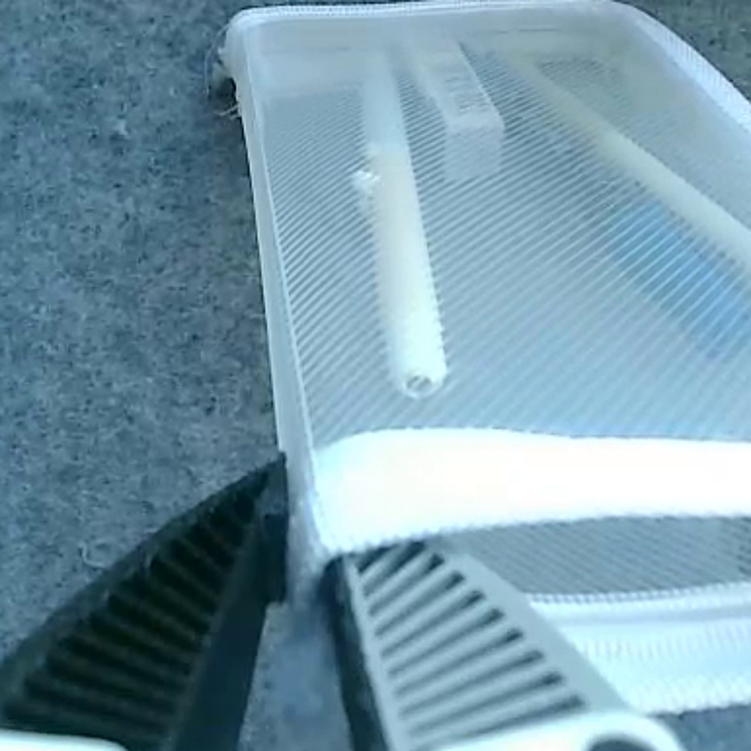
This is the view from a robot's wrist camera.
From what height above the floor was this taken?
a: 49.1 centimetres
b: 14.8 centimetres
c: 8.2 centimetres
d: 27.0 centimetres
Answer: d
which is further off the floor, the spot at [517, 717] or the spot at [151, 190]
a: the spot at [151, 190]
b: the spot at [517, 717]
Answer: b
